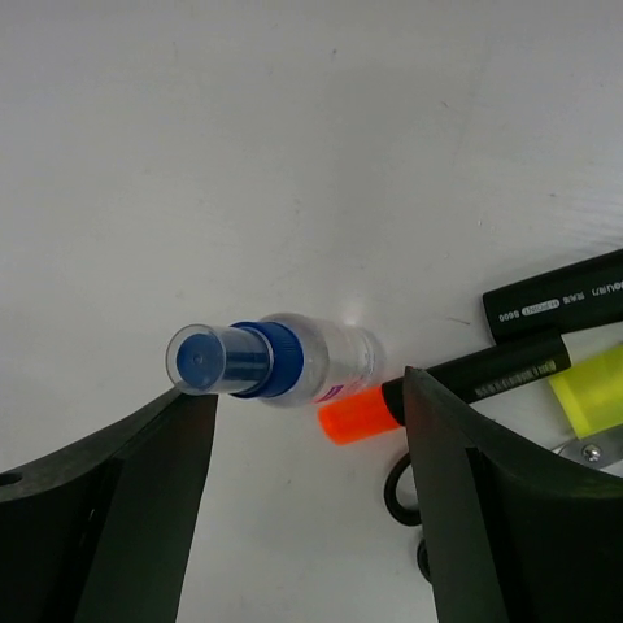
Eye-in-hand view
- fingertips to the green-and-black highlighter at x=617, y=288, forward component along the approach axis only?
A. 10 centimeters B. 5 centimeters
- B.
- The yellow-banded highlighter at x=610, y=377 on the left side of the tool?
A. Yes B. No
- B.
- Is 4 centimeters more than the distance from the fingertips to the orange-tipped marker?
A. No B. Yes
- A.
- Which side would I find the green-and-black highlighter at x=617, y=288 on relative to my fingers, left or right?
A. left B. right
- B.
